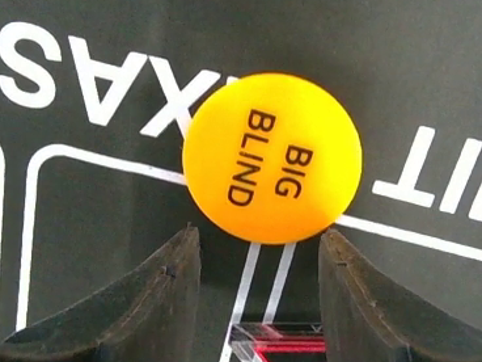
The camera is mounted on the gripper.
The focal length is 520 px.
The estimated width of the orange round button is 49 mm.
